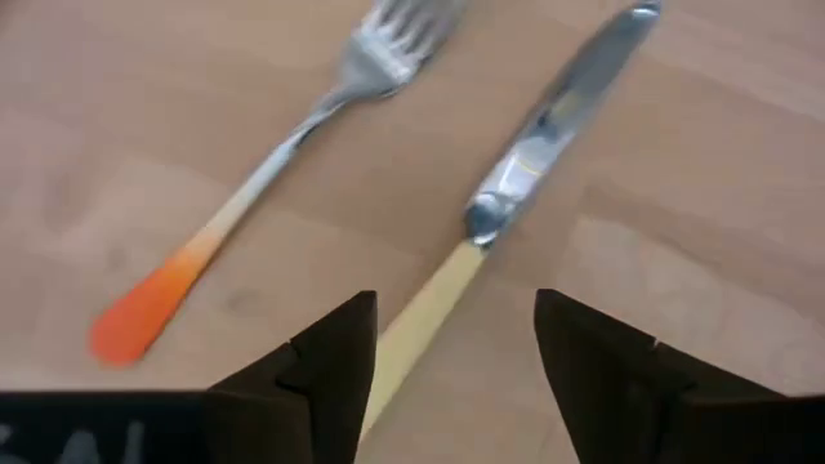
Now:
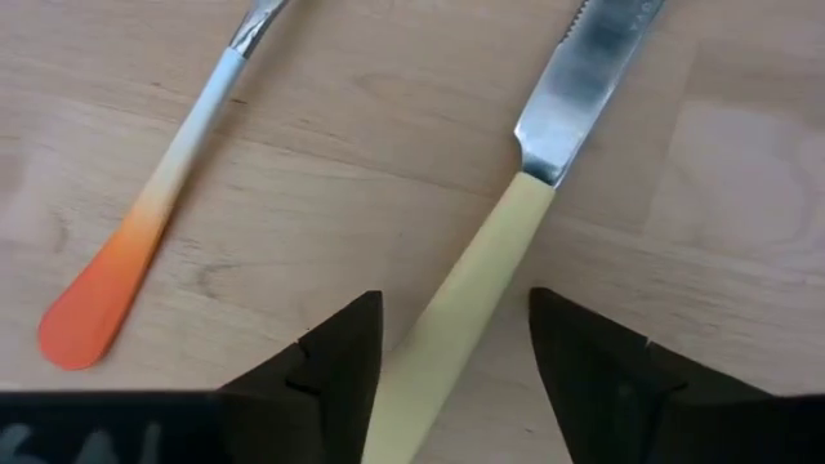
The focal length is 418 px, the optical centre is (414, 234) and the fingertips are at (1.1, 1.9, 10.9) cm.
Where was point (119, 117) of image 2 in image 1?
[186, 178]
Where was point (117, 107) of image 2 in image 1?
[186, 170]
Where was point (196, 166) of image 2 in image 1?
[242, 221]
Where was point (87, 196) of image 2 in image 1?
[144, 232]
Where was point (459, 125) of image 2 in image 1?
[426, 208]
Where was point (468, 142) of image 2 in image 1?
[429, 221]
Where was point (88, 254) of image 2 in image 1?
[139, 275]
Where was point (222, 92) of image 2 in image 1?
[274, 171]
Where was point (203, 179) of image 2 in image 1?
[243, 231]
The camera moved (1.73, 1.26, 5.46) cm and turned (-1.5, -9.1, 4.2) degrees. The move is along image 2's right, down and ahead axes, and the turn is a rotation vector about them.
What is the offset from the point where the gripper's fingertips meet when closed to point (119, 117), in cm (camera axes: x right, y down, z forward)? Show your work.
In image 1: (186, 178)
Lens distortion: small
Corrected for the turn = (186, 178) rotated by (1.5, 9.1, -4.2) degrees = (262, 185)
Disparity in x = 262 - 119 = 143 px
Pixels from centre = 262 - 414 = -152 px
Depth = (focal length * move right - pixels from centre * move ahead) / disparity = (418 * 1.73 - (-152) * 5.46) / 143 = (723.14 - (-829.92)) / 143 = 1553.06 / 143 = 10.9 cm
Right of the camera = (x - centre x) * depth / focal length = (119 - 414) * 10.9 / 418 = -7.7 cm
Down from the camera = (y - centre y) * depth / focal length = (117 - 234) * 10.9 / 418 = -3.1 cm
Offset = (right, down, depth) - fingertips = (-7.7, -3.1, 10.9) - (1.1, 1.9, 10.9) = (-8.8, -5.0, 0.0) cm
Between the fingers? no
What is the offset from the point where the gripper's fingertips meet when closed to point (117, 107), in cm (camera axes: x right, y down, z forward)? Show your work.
In image 1: (186, 170)
Lens distortion: small
Corrected for the turn = (186, 170) rotated by (1.5, 9.1, -4.2) degrees = (261, 177)
Disparity in x = 261 - 117 = 144 px
Pixels from centre = 261 - 414 = -153 px
Depth = (focal length * move right - pixels from centre * move ahead) / disparity = (418 * 1.73 - (-153) * 5.46) / 144 = (723.14 - (-835.38)) / 144 = 1558.52 / 144 = 10.8 cm
Right of the camera = (x - centre x) * depth / focal length = (117 - 414) * 10.8 / 418 = -7.7 cm
Down from the camera = (y - centre y) * depth / focal length = (107 - 234) * 10.8 / 418 = -3.3 cm
Offset = (right, down, depth) - fingertips = (-7.7, -3.3, 10.8) - (1.1, 1.9, 10.9) = (-8.8, -5.2, -0.1) cm
Between the fingers? no
